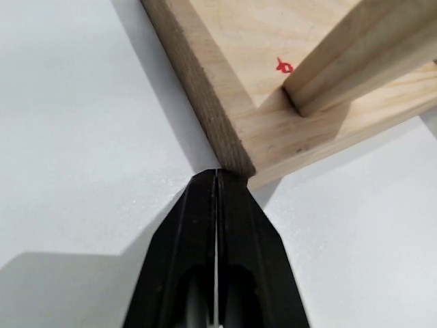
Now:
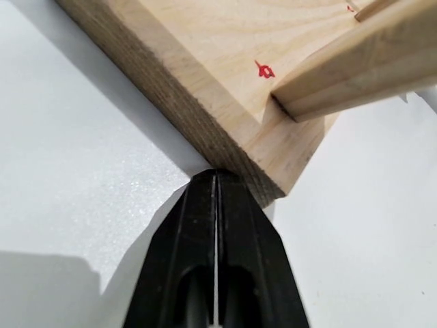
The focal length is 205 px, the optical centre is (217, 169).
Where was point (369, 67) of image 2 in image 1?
moved
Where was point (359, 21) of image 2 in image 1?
out of view
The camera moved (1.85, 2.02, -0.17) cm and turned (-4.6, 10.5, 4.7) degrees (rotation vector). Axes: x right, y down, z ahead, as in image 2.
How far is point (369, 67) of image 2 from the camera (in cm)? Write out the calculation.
Match in image 1: it moved, so can't triangulate
Depth: about 6.2 cm
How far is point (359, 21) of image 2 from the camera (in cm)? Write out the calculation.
Match in image 1: out of view, so can't triangulate
Depth: about 18.1 cm
